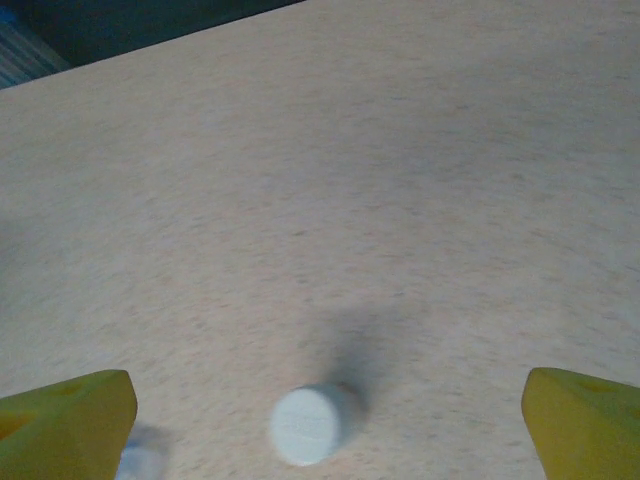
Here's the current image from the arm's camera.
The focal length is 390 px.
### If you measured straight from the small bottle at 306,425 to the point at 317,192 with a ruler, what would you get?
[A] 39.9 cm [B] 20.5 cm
B

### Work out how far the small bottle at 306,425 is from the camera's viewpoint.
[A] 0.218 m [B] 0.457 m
A

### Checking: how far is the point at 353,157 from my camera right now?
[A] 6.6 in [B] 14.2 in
B

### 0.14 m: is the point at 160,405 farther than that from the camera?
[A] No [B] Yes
B

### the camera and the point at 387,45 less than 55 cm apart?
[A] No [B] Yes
B

